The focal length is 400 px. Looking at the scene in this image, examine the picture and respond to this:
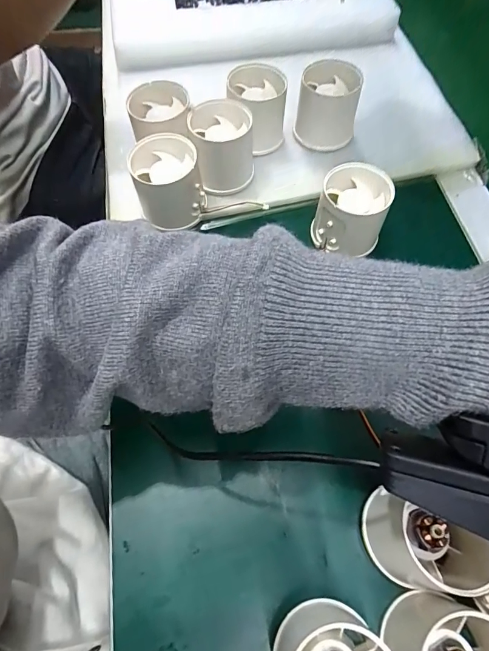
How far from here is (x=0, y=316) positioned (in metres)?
0.149

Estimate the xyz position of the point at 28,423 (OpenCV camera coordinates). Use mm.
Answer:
(-103, 47, 189)

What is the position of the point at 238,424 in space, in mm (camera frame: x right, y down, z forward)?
(-2, 40, 161)

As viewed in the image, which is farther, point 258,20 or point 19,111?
point 19,111

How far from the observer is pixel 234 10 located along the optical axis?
1.339 feet

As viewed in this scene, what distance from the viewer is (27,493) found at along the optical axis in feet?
1.135

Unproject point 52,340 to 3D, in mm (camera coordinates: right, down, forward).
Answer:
(-73, 6, 151)

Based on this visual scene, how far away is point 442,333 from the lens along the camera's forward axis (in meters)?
0.129

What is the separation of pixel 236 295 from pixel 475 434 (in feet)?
0.290

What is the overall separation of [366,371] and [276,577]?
0.514 feet

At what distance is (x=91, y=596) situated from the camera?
1.080 feet

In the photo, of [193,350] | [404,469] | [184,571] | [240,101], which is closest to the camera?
[404,469]

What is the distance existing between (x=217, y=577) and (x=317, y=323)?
0.583 ft

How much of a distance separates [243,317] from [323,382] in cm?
3.9

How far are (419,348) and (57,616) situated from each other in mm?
335

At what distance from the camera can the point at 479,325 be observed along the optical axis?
0.407ft

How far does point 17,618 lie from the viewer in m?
0.279

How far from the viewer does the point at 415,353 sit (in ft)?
0.436

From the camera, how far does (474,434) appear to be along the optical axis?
0.122 metres

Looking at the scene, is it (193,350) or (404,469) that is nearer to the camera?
(404,469)

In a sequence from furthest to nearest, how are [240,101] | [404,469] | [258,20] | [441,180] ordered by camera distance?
1. [258,20]
2. [441,180]
3. [240,101]
4. [404,469]

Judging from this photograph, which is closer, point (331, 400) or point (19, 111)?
point (331, 400)
